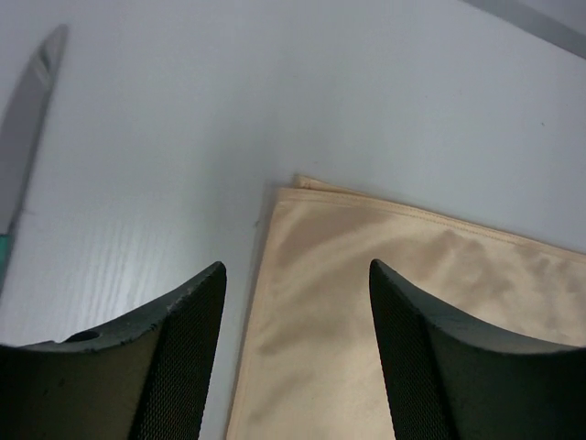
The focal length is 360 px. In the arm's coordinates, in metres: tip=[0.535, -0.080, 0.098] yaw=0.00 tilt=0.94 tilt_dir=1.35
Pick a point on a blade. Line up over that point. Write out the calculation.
Blade: at (27, 105)
Where the gripper would land: (257, 254)
Gap right in the image ≈ -0.127 m
Gap up in the image ≈ 0.083 m
Image right, in the arm's axes = (cos(yaw), sin(yaw)) = (cos(0.00), sin(0.00)) = (1.000, 0.000)
Image up, in the arm's axes = (-sin(yaw), cos(yaw)) = (0.000, 1.000)
Move = gap right × image right + gap up × image up = -0.127 × (1.000, 0.000) + 0.083 × (0.000, 1.000) = (-0.127, 0.083) m
Target = tip + move = (0.535, -0.080) + (-0.127, 0.083) = (0.408, 0.003) m
Distance to move = √((-0.127)² + 0.083²) = 0.152 m
Lined up already (within 0.02 m)? 0.152 ≥ 0.02, so no
